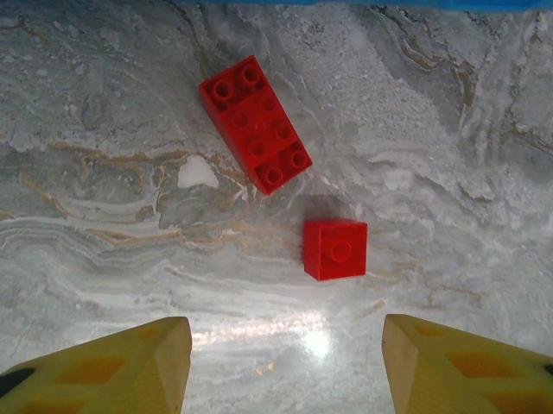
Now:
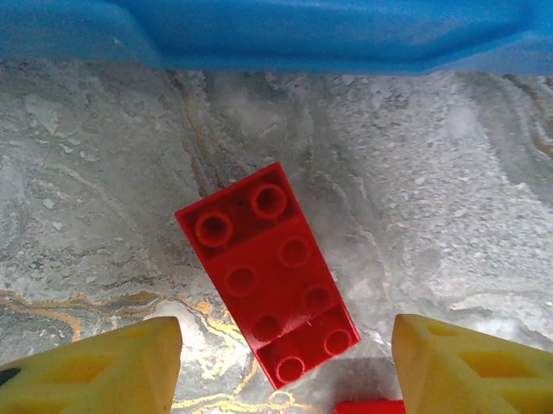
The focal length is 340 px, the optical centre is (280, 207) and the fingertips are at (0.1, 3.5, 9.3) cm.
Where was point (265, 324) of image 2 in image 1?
[257, 147]
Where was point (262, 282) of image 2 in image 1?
[253, 121]
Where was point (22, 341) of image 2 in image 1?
[107, 182]
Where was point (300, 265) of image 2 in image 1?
[272, 112]
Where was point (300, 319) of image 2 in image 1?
[276, 146]
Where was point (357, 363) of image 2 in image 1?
[315, 198]
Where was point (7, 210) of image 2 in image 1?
[93, 98]
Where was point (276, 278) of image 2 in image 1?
[259, 120]
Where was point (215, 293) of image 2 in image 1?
[222, 147]
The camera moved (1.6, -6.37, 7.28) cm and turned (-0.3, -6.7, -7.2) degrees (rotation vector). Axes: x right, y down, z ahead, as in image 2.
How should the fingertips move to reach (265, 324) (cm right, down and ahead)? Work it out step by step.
Match in image 1: (257, 147)
Lens distortion: small
Without the rotation = (257, 147) rotated by (0.3, 6.7, 7.2) degrees = (305, 145)
Parallax in y = 145 - 324 = -179 px
Pixels from centre = 145 - 207 = -62 px
Depth = (focal length × move down - pixels from centre × move ahead) / parallax = (340 × (-6.37) - (-62) × 7.28) / (-179) = (-2165.8 - (-451.36)) / (-179) = -1714.44 / (-179) = 9.6 cm
Right of the camera = (x - centre x) × depth / focal length = (265 - 280) × 9.6 / 340 = -0.4 cm
Down from the camera = (y - centre y) × depth / focal length = (324 - 207) × 9.6 / 340 = 3.3 cm
From the fingertips = (right, down, depth) - fingertips = (-0.4, 3.3, 9.6) - (0.1, 3.5, 9.3) = (-0.5, -0.2, 0.3) cm
Would the fingertips close on that exact spot? yes
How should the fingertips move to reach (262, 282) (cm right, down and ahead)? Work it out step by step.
Match in image 1: (253, 121)
Lens distortion: small
Without the rotation = (253, 121) rotated by (0.3, 6.7, 7.2) degrees = (304, 119)
Parallax in y = 119 - 282 = -163 px
Pixels from centre = 119 - 207 = -88 px
Depth = (focal length × move down - pixels from centre × move ahead) / parallax = (340 × (-6.37) - (-88) × 7.28) / (-163) = (-2165.8 - (-640.64)) / (-163) = -1525.16 / (-163) = 9.4 cm
Right of the camera = (x - centre x) × depth / focal length = (262 - 280) × 9.4 / 340 = -0.5 cm
Down from the camera = (y - centre y) × depth / focal length = (282 - 207) × 9.4 / 340 = 2.1 cm
From the fingertips = (right, down, depth) - fingertips = (-0.5, 2.1, 9.4) - (0.1, 3.5, 9.3) = (-0.6, -1.4, 0.1) cm
Would the fingertips close on that exact spot? maybe
